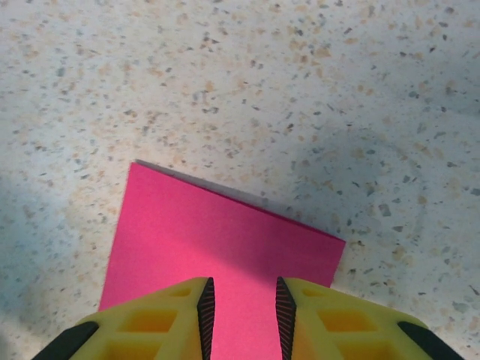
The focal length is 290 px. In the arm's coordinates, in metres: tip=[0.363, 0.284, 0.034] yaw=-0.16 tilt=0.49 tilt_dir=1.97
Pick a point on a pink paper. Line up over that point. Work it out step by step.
Pink paper: at (181, 232)
Going straight down, the gripper lands at: (261, 267)
Error right in the image: about -0.035 m
Error up in the image: about 0.013 m
Image right, in the arm's axes = (cos(yaw), sin(yaw)) = (cos(-0.16), sin(-0.16)) = (0.987, -0.159)
Image up, in the arm's axes = (-sin(yaw), cos(yaw)) = (0.159, 0.987)
Move = error right * image right + error up * image up = -0.035 * (0.987, -0.159) + 0.013 * (0.159, 0.987) = (-0.032, 0.018) m
Target = tip + move = (0.363, 0.284) + (-0.032, 0.018) = (0.331, 0.302) m
Distance to move = sqrt((-0.032)^2 + 0.018^2) = 0.037 m
Lined up before the move (within 0.02 m)? 0.037 >= 0.02, so no
